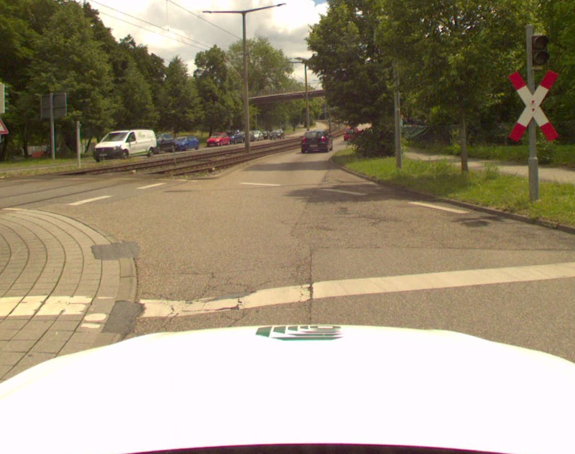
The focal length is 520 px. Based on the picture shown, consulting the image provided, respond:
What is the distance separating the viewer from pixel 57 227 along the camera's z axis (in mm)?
8304

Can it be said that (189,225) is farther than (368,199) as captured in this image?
No

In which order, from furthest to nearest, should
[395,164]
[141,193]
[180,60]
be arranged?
[180,60], [395,164], [141,193]

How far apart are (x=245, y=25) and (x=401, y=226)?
31669 millimetres

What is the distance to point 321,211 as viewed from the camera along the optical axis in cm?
957

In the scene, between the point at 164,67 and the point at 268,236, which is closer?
the point at 268,236

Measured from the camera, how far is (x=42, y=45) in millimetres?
34097

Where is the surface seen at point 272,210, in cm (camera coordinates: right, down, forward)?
(-28, -34, 996)

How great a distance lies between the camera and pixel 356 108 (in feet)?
70.2

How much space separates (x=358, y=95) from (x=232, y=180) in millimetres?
7799

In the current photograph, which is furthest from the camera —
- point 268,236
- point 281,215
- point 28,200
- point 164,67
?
point 164,67

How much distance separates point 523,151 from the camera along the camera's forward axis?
17.7 m

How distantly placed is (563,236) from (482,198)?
2685mm

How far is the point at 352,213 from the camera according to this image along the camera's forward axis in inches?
365

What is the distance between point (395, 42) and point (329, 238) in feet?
26.4

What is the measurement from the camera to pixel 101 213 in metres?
9.92

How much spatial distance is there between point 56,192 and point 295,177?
22.5 feet

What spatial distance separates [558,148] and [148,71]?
56397 millimetres

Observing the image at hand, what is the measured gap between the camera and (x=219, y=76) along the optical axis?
6542 centimetres

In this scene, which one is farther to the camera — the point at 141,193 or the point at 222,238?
the point at 141,193

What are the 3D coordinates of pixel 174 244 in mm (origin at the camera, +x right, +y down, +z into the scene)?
(-1513, 212, 7211)

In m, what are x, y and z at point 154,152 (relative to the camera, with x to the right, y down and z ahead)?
(-8.82, -4.92, 34.43)

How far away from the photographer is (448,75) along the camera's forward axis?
38.8 feet
